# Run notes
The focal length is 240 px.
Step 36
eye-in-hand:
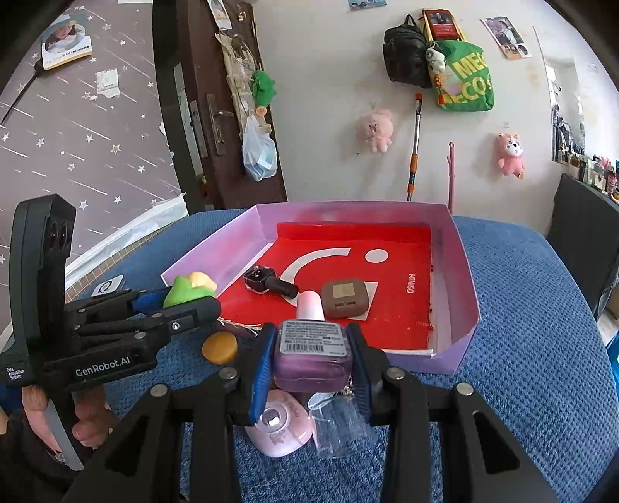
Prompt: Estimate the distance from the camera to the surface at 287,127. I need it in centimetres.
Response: 131.3cm

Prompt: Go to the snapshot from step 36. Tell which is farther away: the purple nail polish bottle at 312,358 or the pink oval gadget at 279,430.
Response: The pink oval gadget

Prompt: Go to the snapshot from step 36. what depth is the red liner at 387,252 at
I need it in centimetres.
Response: 32.7cm

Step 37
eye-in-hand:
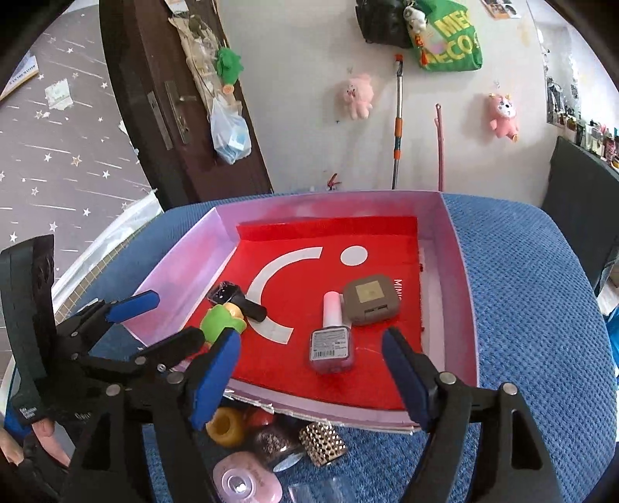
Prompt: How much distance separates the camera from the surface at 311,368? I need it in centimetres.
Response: 19.0cm

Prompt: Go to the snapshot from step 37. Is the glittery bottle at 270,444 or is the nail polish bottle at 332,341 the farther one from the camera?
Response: The nail polish bottle

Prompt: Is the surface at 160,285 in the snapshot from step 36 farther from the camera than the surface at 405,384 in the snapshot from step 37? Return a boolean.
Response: True

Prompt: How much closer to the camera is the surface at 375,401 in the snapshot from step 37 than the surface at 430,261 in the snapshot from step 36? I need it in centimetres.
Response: 13.5cm

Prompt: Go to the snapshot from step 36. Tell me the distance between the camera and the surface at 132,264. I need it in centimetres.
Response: 47.7cm

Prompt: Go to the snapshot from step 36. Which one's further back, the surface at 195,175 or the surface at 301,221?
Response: The surface at 195,175

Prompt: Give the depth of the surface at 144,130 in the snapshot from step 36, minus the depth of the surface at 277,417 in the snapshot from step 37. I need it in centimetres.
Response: 43.2cm

